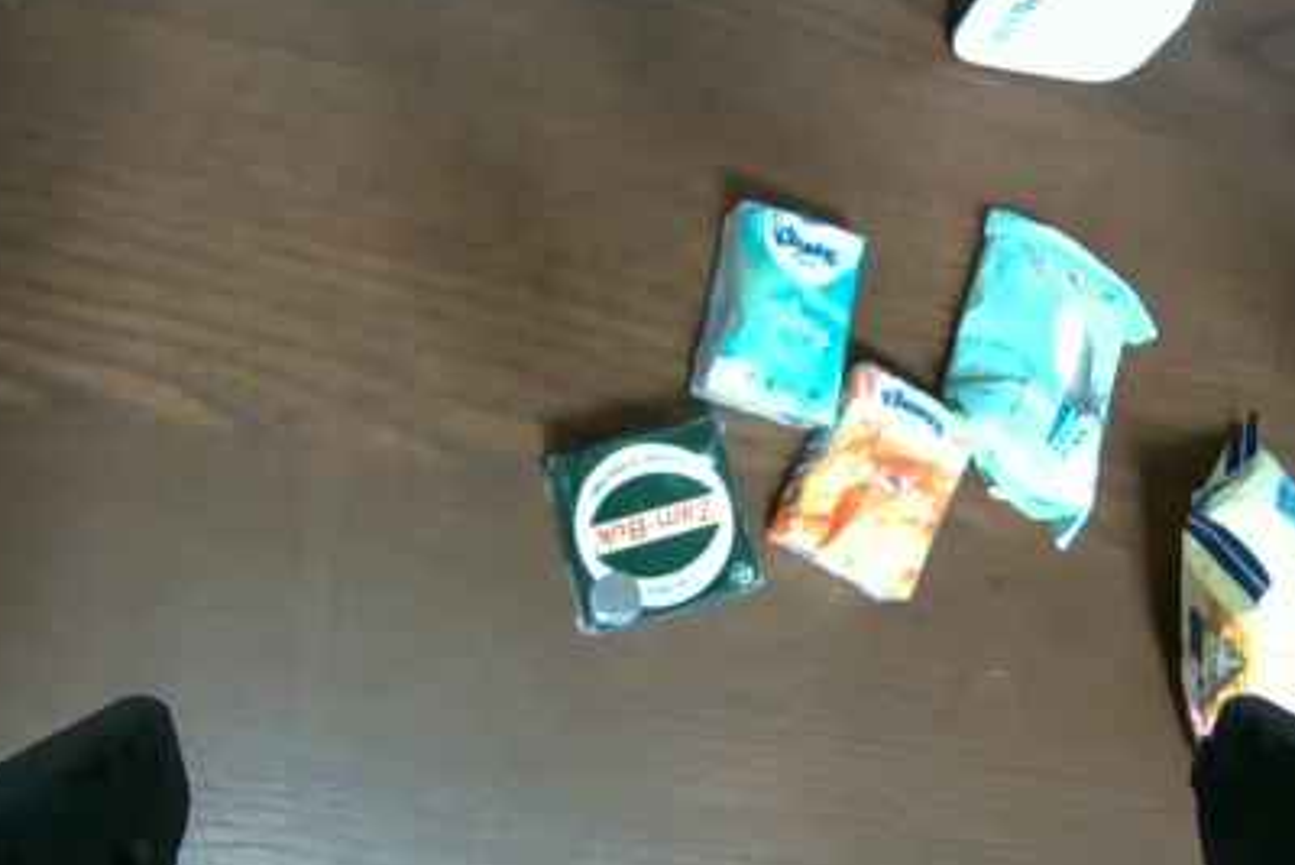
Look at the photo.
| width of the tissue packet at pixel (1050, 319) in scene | 6.0 cm |
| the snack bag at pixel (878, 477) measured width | 5.4 cm |
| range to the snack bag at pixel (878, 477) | 37.6 cm |
